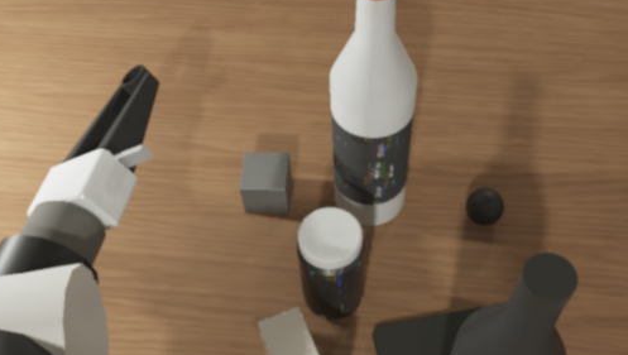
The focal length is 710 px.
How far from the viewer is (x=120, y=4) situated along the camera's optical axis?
974 millimetres

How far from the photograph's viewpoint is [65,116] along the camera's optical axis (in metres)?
0.865

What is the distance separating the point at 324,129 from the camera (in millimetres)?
837

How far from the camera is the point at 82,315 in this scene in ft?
1.688

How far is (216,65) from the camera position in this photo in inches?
35.56

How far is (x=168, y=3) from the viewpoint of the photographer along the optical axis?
3.188 feet

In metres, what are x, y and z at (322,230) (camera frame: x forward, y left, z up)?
(0.618, -0.008, -0.046)

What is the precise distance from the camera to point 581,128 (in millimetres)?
821

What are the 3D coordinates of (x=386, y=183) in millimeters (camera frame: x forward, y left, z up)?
(699, -71, -6)

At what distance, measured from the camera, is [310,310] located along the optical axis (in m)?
0.698

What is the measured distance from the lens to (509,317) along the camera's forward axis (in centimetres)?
41.8

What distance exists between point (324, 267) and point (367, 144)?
0.119 meters

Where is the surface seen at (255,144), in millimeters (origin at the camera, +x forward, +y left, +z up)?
(828, 67, 37)
